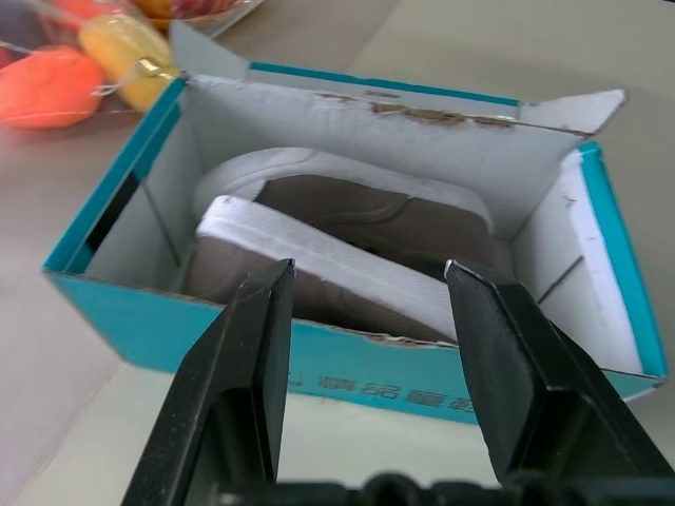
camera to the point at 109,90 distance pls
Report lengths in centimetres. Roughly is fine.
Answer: ~27 centimetres
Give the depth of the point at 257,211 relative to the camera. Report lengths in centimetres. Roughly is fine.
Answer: ~15 centimetres
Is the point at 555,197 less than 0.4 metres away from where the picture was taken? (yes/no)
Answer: yes
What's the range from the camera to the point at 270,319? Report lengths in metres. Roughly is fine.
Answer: ~0.07 metres
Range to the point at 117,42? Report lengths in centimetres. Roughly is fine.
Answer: ~27 centimetres
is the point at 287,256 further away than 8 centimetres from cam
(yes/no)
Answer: yes
